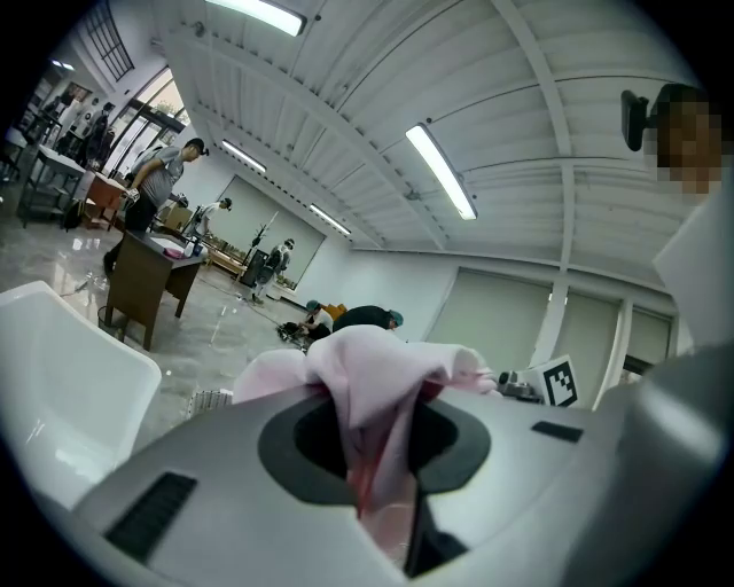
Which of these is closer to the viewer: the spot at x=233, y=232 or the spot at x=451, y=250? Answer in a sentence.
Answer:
In the comparison between the spot at x=233, y=232 and the spot at x=451, y=250, the closer to the camera is the spot at x=451, y=250.
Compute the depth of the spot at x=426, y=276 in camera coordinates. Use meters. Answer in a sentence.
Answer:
The depth of the spot at x=426, y=276 is 3.29m.
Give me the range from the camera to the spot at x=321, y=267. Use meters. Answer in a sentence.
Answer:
Along the camera's viewing axis, the spot at x=321, y=267 is 4.95m out.
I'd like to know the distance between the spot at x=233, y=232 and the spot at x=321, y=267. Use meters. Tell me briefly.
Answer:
Straight-line distance, the spot at x=233, y=232 to the spot at x=321, y=267: 2.67m.
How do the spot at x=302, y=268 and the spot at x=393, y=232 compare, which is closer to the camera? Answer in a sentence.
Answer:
Between the spot at x=302, y=268 and the spot at x=393, y=232, the one that comes first in depth is the spot at x=393, y=232.
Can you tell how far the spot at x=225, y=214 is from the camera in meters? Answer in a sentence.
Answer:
The depth of the spot at x=225, y=214 is 3.62m.
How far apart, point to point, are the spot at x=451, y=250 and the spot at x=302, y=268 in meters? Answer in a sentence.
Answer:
The 3D distance between the spot at x=451, y=250 and the spot at x=302, y=268 comes to 3.98m.
